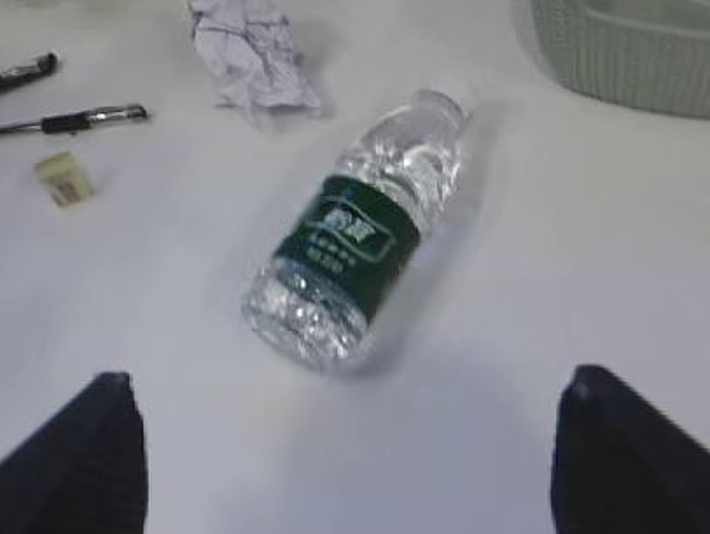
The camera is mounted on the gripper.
camera to the bottle near (355,230) distance pls
A: 41.4 cm
B: 81.4 cm
Answer:
A
How far is the spot at pixel (95,41) from me, looking through this camera?
A: 113.3 cm
B: 59.4 cm
Answer:
B
How far does the camera sit from the spot at pixel (485,251)?
A: 46.0 cm
B: 31.1 cm
C: 21.0 cm
D: 68.2 cm
Answer:
A
